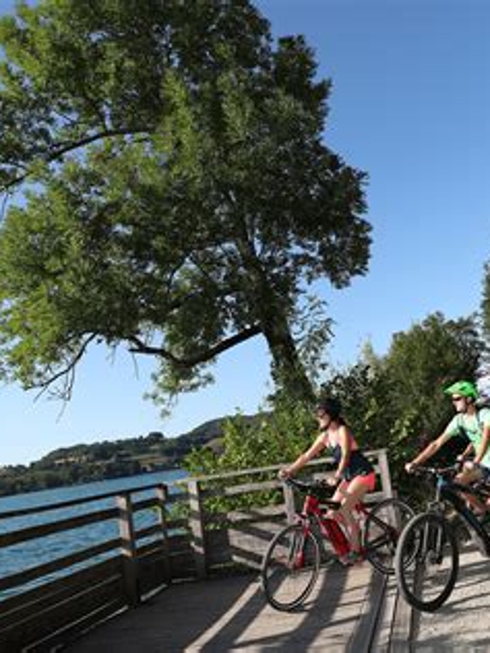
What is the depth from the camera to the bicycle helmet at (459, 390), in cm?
734.4
